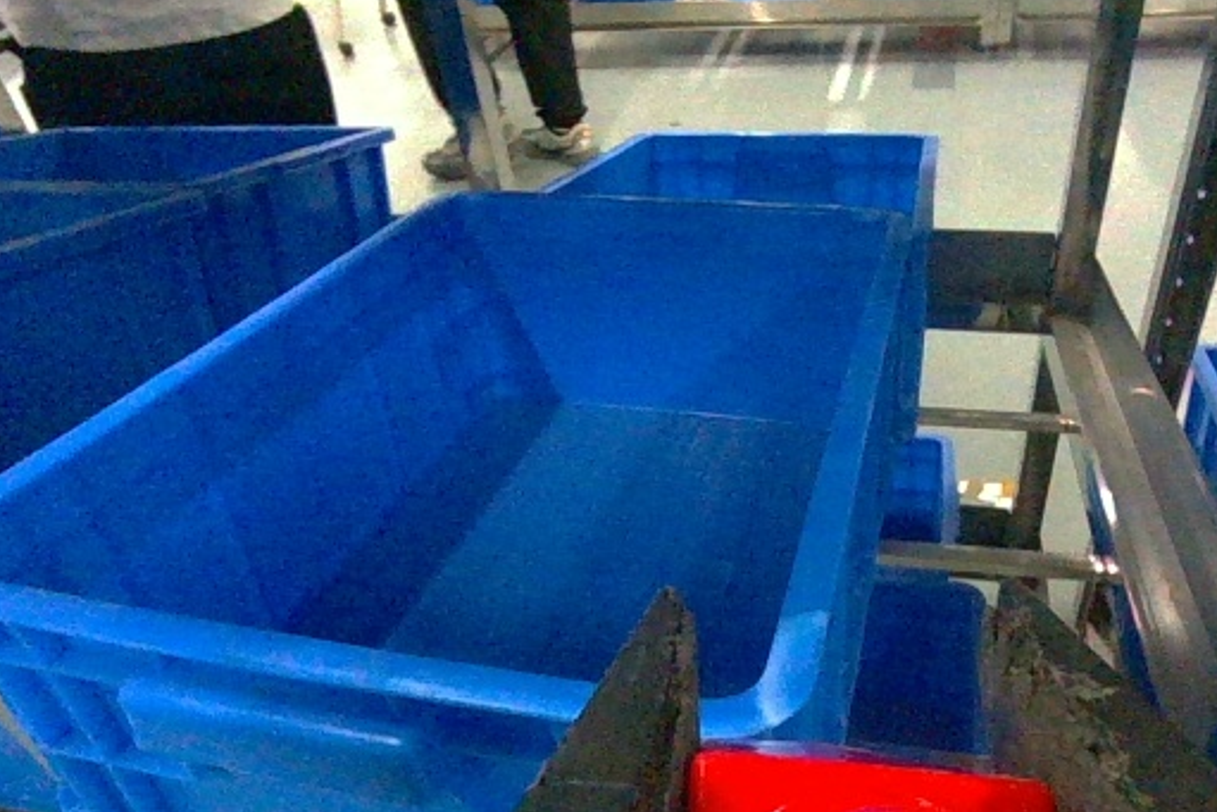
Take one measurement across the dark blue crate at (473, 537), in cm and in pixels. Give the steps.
Physical size ≈ 36.4 cm
Edges: (24, 724), (888, 365)
Size in the image = √((888 − 24)² + (724 − 365)²) = 936 px
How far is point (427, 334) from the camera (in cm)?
63.7
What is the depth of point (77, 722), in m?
0.327
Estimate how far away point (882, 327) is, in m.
0.466
